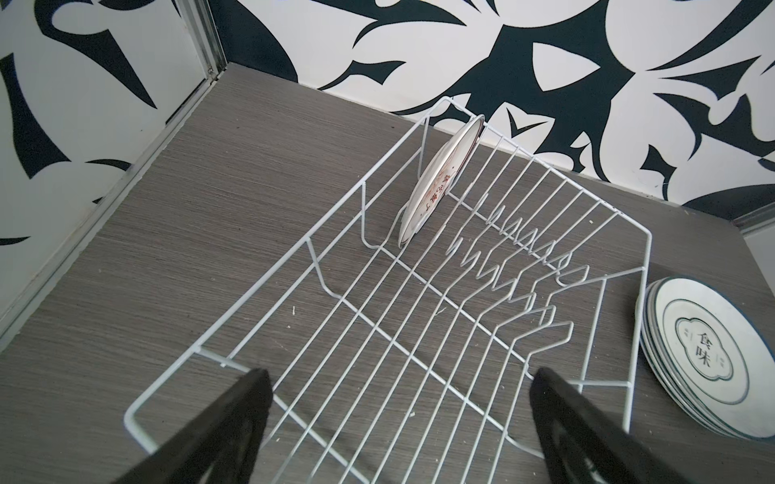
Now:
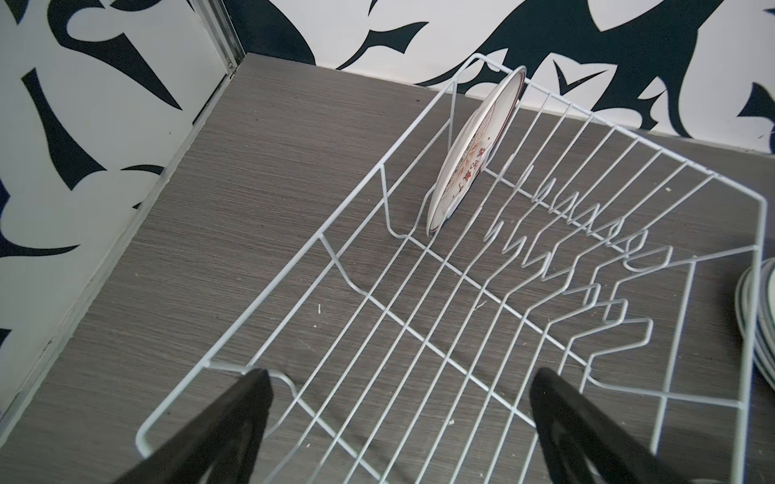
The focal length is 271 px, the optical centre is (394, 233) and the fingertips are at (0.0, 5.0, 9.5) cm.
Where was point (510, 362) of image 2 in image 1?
[463, 361]
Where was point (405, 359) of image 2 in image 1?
[373, 358]
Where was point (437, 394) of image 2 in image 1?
[400, 389]
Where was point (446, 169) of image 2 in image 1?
[418, 191]
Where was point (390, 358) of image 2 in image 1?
[359, 357]
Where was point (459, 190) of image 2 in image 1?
[426, 209]
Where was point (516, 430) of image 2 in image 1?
[467, 420]
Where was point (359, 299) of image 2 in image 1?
[332, 302]
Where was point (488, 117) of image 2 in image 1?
[455, 150]
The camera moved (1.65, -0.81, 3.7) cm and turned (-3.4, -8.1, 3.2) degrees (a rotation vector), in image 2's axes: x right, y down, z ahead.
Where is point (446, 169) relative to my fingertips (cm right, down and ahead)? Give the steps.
Match in image 1: (418, 191)
Lens distortion: small
With the camera's turn undone = (418, 191) rotated by (3.4, 8.1, -3.2) degrees = (455, 171)
Disparity in x = 455 − 446 = 9 px, too small to triangulate
Depth ≈ 22.2 cm
Right of the camera ≈ 4.2 cm
Down from the camera ≈ -4.9 cm
Offset = (right, down, depth) − fingertips = (4.2, -4.9, 22.2) − (0.0, 5.0, 9.5) = (4.2, -9.9, 12.7) cm
Between the fingers? no
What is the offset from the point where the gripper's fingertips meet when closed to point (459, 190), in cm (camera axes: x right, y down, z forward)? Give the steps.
Match in image 1: (426, 209)
Lens distortion: small
With the camera's turn undone = (426, 209) rotated by (3.4, 8.1, -3.2) degrees = (464, 189)
Disparity in x = 464 − 459 = 5 px, too small to triangulate
Depth ≈ 27.6 cm
Right of the camera ≈ 6.6 cm
Down from the camera ≈ -4.1 cm
Offset = (right, down, depth) − fingertips = (6.6, -4.1, 27.6) − (0.0, 5.0, 9.5) = (6.6, -9.1, 18.1) cm
Between the fingers? no
